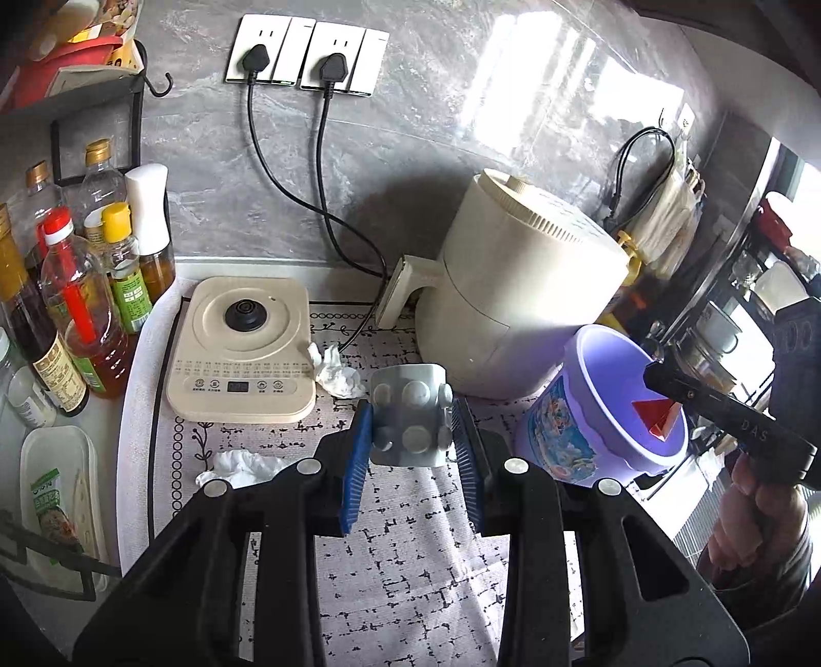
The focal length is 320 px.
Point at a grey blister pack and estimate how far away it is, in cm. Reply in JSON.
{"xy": [410, 423], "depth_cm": 11.8}
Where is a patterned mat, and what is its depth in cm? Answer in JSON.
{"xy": [410, 553], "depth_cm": 25.0}
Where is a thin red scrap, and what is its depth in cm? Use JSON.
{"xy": [655, 417], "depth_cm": 17.2}
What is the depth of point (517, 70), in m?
0.307
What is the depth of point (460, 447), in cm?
10.0
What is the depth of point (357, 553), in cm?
23.6
